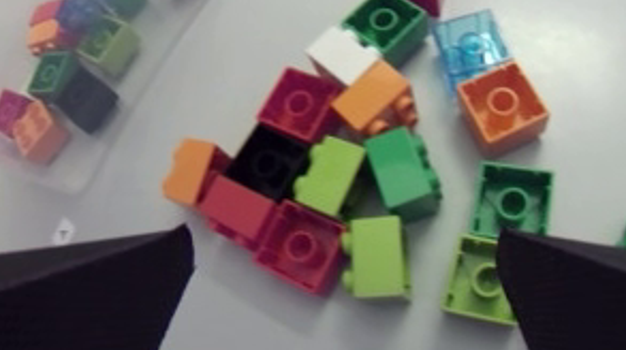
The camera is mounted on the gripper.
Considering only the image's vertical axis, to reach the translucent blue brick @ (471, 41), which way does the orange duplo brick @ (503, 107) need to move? up
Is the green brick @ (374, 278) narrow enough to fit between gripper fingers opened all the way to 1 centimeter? No.
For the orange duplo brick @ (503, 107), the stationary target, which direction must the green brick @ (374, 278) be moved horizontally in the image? right
